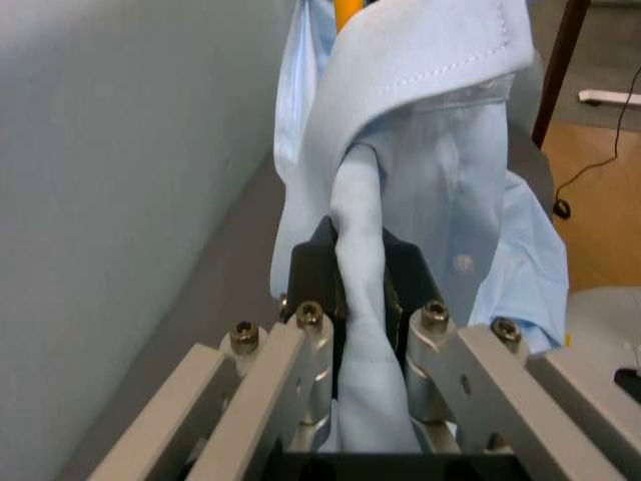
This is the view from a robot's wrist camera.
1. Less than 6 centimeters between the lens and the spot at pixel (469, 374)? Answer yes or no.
No.
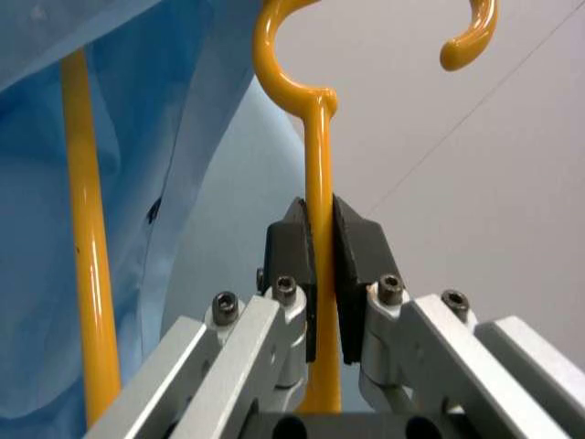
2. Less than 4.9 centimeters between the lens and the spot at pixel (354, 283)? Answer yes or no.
No.
